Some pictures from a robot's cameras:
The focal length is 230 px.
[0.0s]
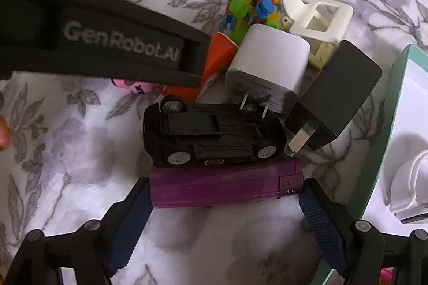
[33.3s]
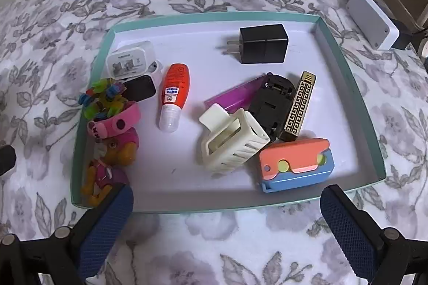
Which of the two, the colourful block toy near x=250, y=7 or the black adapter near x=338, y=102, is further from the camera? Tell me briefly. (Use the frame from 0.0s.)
The colourful block toy is farther.
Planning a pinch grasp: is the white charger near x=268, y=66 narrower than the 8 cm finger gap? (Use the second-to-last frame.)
yes
